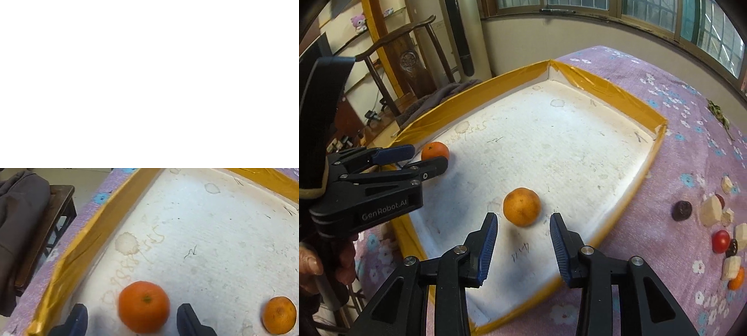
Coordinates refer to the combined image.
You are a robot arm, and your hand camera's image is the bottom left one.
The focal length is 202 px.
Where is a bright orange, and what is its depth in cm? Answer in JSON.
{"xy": [143, 306], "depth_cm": 11.9}
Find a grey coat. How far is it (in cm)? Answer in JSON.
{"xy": [0, 233], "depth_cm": 47.0}
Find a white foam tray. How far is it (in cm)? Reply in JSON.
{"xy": [249, 233], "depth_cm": 19.5}
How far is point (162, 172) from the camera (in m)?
0.250
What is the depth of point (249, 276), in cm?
16.4
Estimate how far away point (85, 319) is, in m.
0.115
